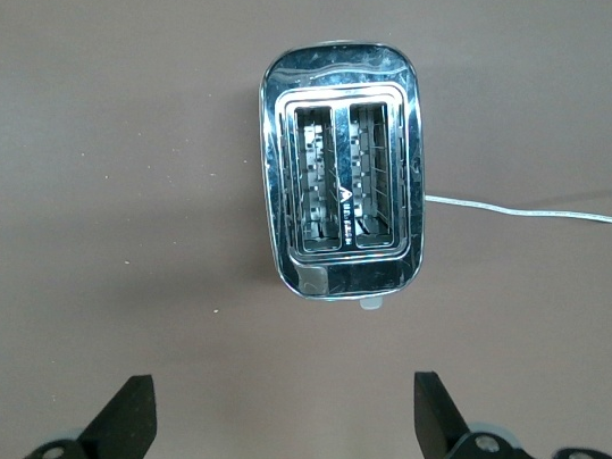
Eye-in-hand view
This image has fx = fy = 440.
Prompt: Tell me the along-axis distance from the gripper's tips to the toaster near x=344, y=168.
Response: It's 266 mm.

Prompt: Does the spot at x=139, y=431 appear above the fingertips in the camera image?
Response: No.

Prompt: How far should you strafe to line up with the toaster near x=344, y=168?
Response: Close to 43 mm to the right.

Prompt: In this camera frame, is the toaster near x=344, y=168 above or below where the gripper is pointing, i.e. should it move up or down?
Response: In the picture, up.

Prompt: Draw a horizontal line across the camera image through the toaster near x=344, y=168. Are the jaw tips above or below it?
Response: In the camera image, the jaw tips are below the toaster near x=344, y=168.

